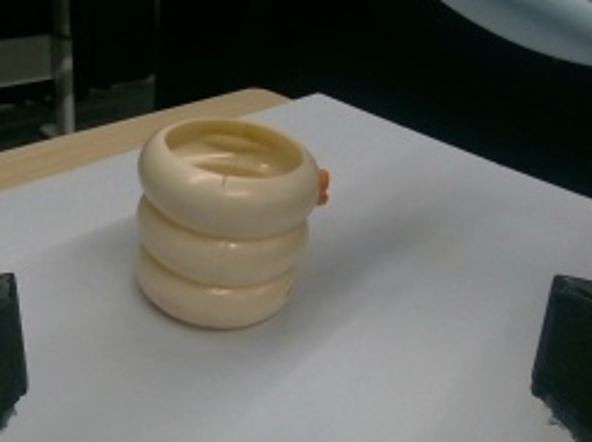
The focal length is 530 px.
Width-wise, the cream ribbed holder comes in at 9.3 centimetres.
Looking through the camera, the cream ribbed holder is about 26.2 centimetres away.
